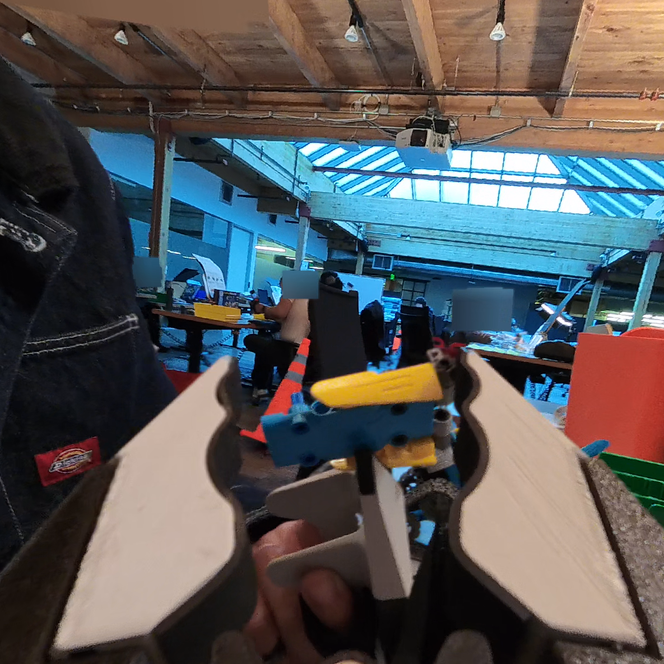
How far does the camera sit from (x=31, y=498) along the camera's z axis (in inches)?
10.60

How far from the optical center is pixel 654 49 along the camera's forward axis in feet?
13.525

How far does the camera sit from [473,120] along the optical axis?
525.3cm

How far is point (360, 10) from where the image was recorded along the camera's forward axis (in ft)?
14.416

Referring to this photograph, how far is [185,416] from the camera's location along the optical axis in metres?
0.102

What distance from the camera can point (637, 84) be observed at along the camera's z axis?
4.609 m

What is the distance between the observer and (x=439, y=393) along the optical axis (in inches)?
5.44

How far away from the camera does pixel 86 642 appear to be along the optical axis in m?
0.056
